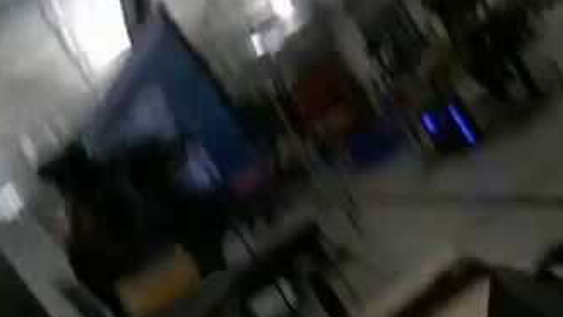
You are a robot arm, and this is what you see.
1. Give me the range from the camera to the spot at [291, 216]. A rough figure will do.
About 140 cm
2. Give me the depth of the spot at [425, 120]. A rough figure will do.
About 483 cm
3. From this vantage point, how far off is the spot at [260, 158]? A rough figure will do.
About 113 cm
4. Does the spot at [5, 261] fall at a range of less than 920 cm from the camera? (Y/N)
Y
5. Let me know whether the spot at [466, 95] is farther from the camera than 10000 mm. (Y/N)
N
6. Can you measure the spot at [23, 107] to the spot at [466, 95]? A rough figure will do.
About 356 cm
